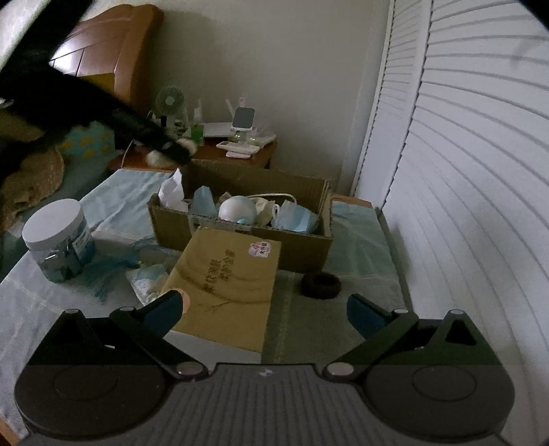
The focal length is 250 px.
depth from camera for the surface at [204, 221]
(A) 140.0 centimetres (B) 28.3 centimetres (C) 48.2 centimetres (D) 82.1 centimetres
B
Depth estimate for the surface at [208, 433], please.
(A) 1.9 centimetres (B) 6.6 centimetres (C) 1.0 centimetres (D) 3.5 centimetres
D
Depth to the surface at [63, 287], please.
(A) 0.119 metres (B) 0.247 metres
B
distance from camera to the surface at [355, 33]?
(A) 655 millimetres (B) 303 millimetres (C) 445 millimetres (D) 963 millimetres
A
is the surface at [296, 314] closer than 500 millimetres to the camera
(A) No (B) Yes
B
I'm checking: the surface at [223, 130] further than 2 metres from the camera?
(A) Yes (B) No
B
